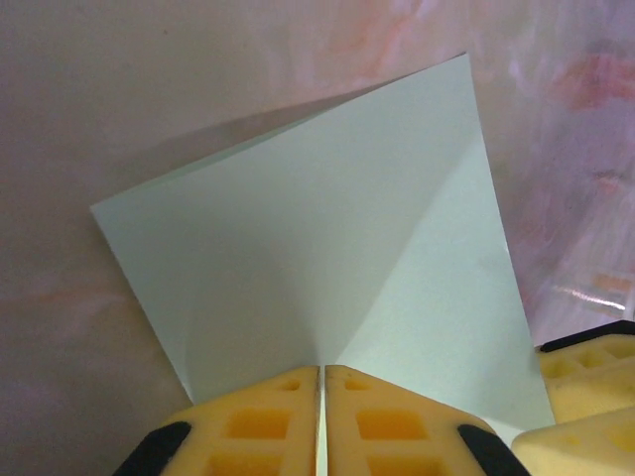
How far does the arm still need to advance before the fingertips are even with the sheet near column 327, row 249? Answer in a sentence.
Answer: Along the tool axis, the sheet near column 327, row 249 sits beyond the tool tip by 0.006 m.
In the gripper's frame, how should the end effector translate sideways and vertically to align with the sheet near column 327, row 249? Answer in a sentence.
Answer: To line the gripper up with the sheet near column 327, row 249 in its own frame, it should move 0.001 m to the right and 0.028 m up.
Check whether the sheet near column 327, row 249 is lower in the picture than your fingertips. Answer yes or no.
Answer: No.
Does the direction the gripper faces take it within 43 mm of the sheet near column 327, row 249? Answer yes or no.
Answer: Yes.
